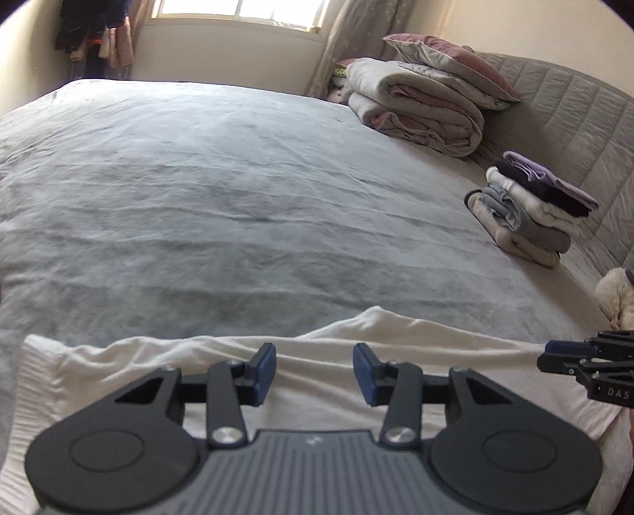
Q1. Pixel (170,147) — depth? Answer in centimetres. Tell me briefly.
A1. The estimated depth of pixel (170,147) from the camera is 41.0 centimetres.

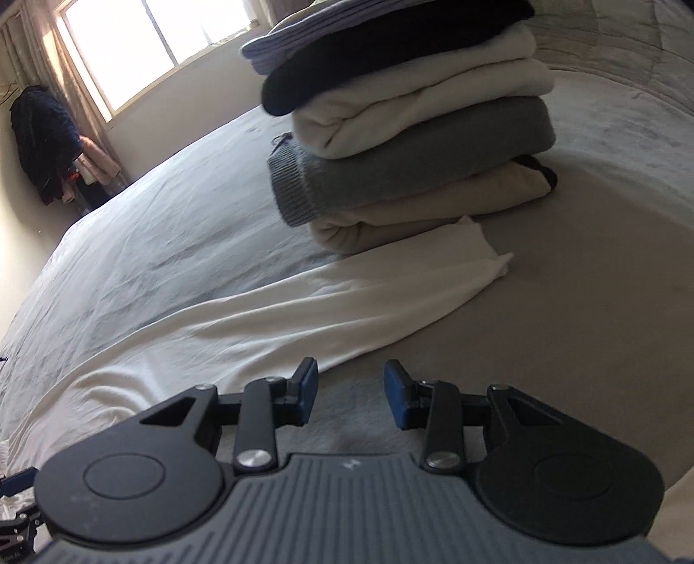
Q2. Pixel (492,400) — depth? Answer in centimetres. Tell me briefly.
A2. The estimated depth of pixel (492,400) from the camera is 8.2 centimetres.

